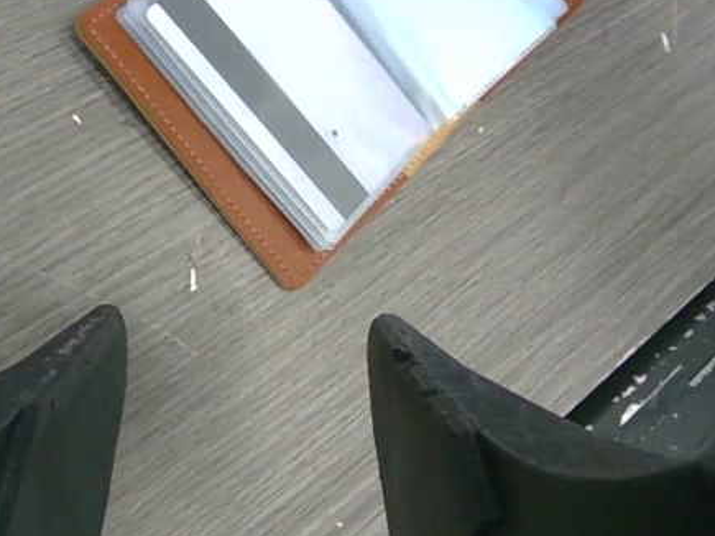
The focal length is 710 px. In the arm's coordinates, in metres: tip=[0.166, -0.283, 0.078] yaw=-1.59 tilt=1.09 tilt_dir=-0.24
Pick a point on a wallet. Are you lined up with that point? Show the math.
Wallet: at (413, 60)
Going straight down, the gripper lands at: (162, 340)
Offset right in the image ≈ 0.077 m
Offset up in the image ≈ 0.094 m
Image right, in the arm's axes = (cos(yaw), sin(yaw)) = (cos(-1.59), sin(-1.59)) = (-0.019, -1.000)
Image up, in the arm's axes = (-sin(yaw), cos(yaw)) = (1.000, -0.019)
Move = offset right × image right + offset up × image up = 0.077 × (-0.019, -1.000) + 0.094 × (1.000, -0.019) = (0.093, -0.079) m
Target = tip + move = (0.166, -0.283) + (0.093, -0.079) = (0.259, -0.362) m
Distance to move = √(0.093² + (-0.079)²) = 0.122 m
Lined up (within 0.02 m)? 0.122 ≥ 0.02, so no
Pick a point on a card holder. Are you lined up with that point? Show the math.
Card holder: at (253, 206)
Going straight down, the gripper lands at: (162, 340)
Offset right in the image ≈ 0.025 m
Offset up in the image ≈ 0.040 m
Image right, in the arm's axes = (cos(yaw), sin(yaw)) = (cos(-1.59), sin(-1.59)) = (-0.019, -1.000)
Image up, in the arm's axes = (-sin(yaw), cos(yaw)) = (1.000, -0.019)
Move = offset right × image right + offset up × image up = 0.025 × (-0.019, -1.000) + 0.040 × (1.000, -0.019) = (0.040, -0.026) m
Target = tip + move = (0.166, -0.283) + (0.040, -0.026) = (0.206, -0.309) m
Distance to move = √(0.040² + (-0.026)²) = 0.048 m
Lined up (within 0.02 m)? 0.048 ≥ 0.02, so no
